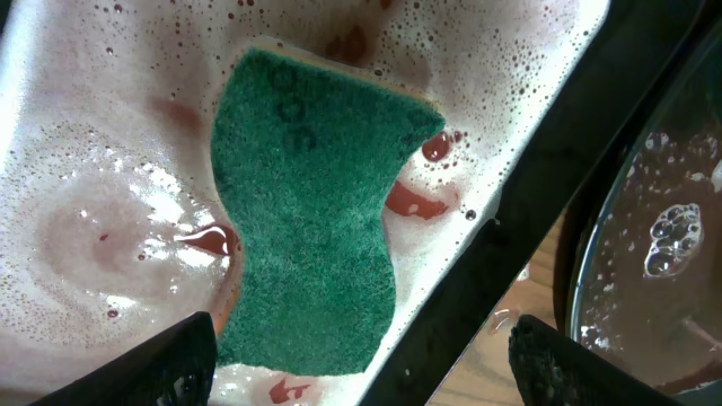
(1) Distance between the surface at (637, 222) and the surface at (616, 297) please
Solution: 2.1in
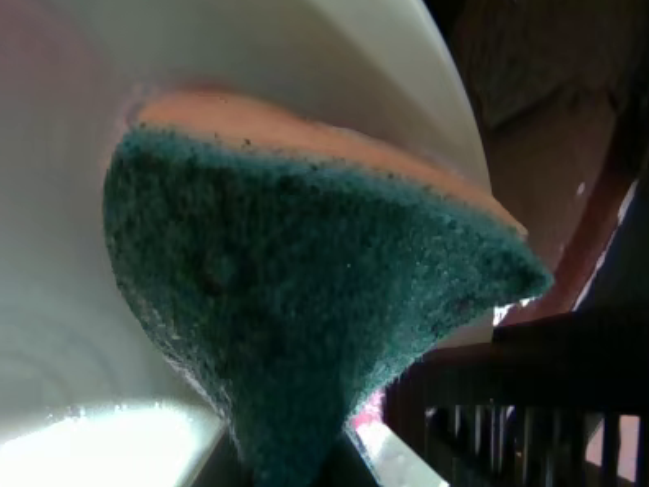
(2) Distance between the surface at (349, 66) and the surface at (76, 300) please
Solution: 2.5in
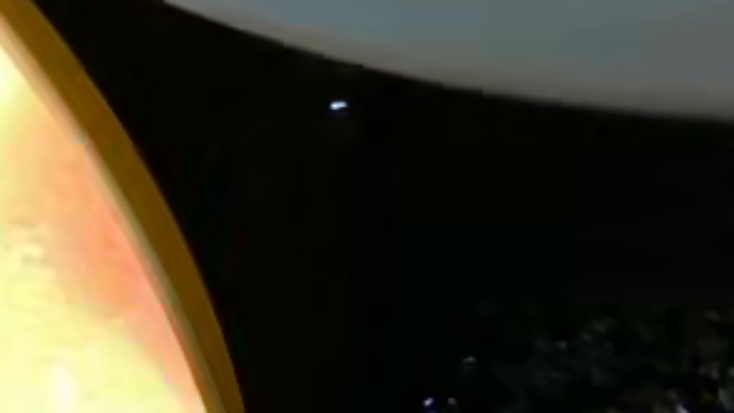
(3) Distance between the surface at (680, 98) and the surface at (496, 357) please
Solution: 1.2in
